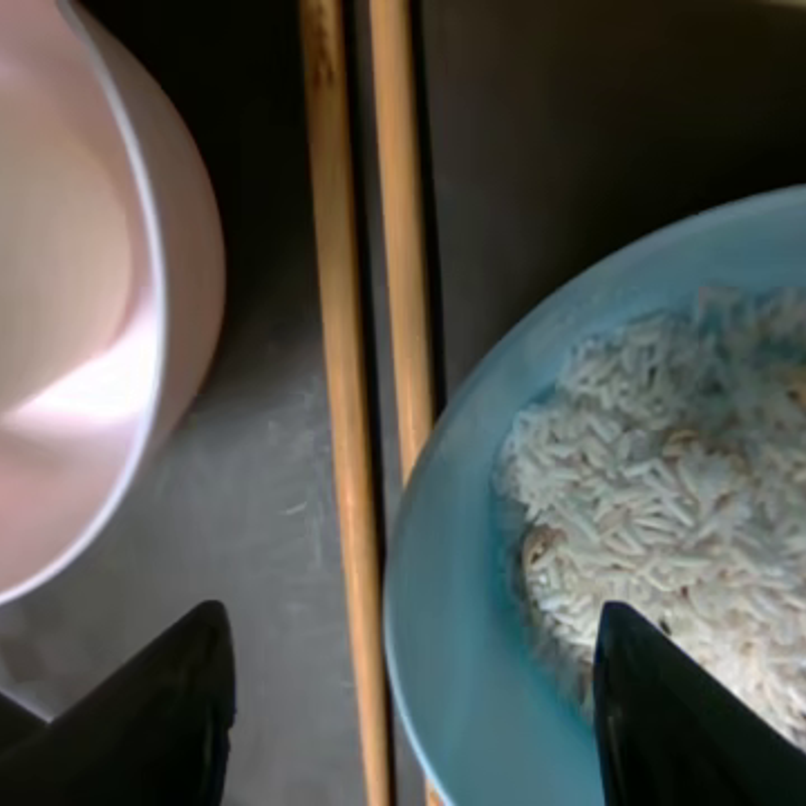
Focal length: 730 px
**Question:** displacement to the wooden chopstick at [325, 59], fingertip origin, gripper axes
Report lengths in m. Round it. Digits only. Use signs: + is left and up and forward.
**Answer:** (0.02, 0.07, 0.08)

